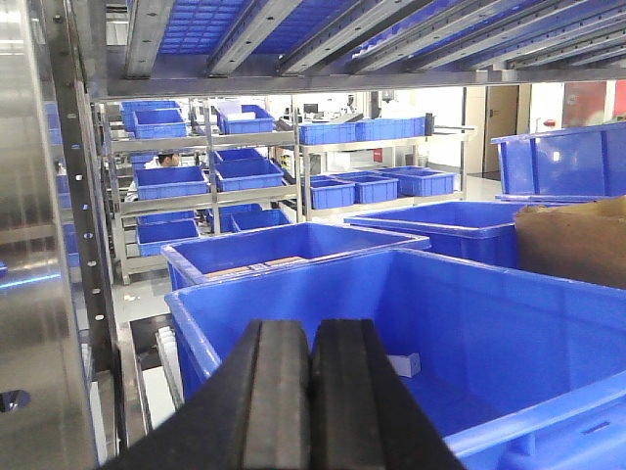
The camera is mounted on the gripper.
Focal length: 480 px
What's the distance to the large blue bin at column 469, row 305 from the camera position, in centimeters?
53.5
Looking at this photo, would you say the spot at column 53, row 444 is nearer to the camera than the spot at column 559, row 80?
yep
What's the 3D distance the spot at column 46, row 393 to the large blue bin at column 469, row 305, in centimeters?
45.3
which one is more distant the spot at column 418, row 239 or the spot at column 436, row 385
spot at column 418, row 239
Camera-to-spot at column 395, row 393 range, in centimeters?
8.6
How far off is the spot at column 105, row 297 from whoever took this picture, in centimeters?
84.6
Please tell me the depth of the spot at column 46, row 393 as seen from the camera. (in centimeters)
17.9
